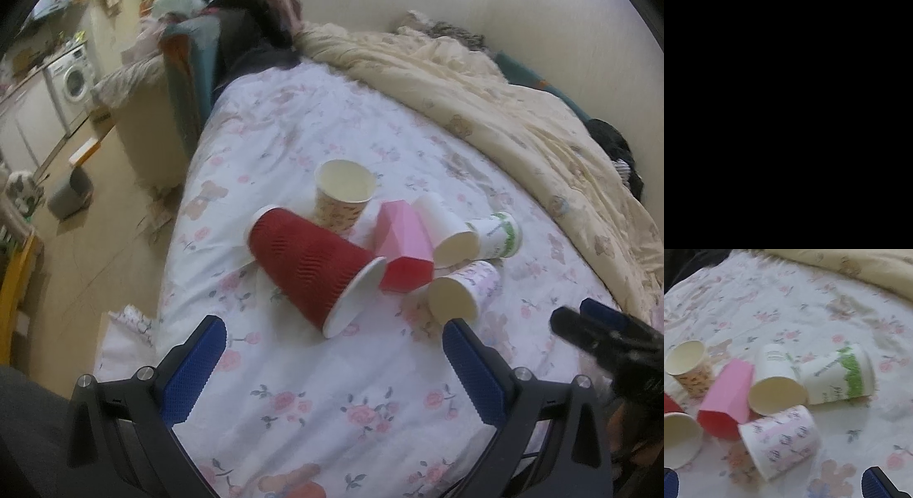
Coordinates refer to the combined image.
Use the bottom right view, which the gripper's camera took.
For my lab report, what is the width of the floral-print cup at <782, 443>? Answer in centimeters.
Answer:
Best guess: 7.1 cm.
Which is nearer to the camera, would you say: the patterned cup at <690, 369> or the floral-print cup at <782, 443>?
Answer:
The closer one is the floral-print cup.
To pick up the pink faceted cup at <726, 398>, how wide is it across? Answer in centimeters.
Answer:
Best guess: 5.7 cm.
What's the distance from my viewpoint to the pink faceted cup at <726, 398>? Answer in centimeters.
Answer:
Maybe 26.3 cm.
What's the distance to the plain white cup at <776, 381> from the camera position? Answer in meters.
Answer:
0.258 m from the camera.
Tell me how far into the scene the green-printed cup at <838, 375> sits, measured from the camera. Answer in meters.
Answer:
Depth: 0.244 m.
